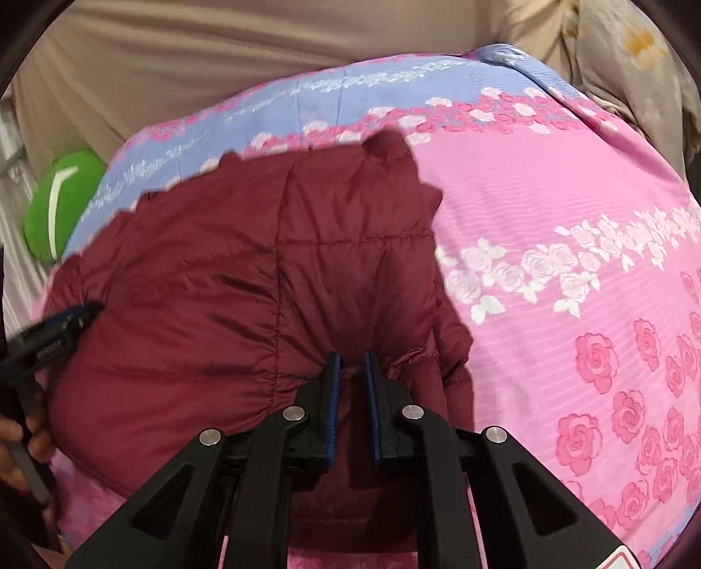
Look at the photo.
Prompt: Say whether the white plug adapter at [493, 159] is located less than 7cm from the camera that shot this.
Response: I can't answer that: there isn't a white plug adapter in the photo.

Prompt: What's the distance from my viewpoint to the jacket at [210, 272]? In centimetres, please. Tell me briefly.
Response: Around 14.3cm.

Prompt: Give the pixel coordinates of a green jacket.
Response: I'd need a view that shows the green jacket, and this one doesn't.

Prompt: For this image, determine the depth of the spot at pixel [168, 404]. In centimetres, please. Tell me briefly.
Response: Close to 11.1cm.

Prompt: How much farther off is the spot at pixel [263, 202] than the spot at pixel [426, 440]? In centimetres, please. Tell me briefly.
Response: My estimate is 9.3cm.

